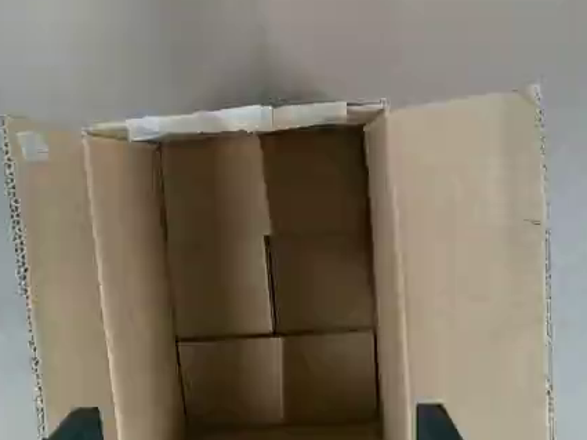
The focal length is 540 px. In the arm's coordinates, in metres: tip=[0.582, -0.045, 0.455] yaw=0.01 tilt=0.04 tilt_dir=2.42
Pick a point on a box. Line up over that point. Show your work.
Box: pixel (253, 282)
Spot straight below the gripper: (299, 235)
Gap right in the picture ≈ -0.053 m
Gap up in the picture ≈ -0.052 m
Picture right, in the arm's axes = (cos(yaw), sin(yaw)) = (cos(0.01), sin(0.01)) = (1.000, 0.010)
Picture up, in the arm's axes = (-sin(yaw), cos(yaw)) = (-0.010, 1.000)
Move = gap right × picture right + gap up × picture up = -0.053 × (1.000, 0.010) + (-0.052) × (-0.010, 1.000) = (-0.052, -0.053) m
New position = tip + move = (0.582, -0.045) + (-0.052, -0.053) = (0.530, -0.098) m
Distance to move = √((-0.052)² + (-0.053)²) = 0.074 m
Lined up before moving (within 0.02 m)? 0.074 ≥ 0.02, so no
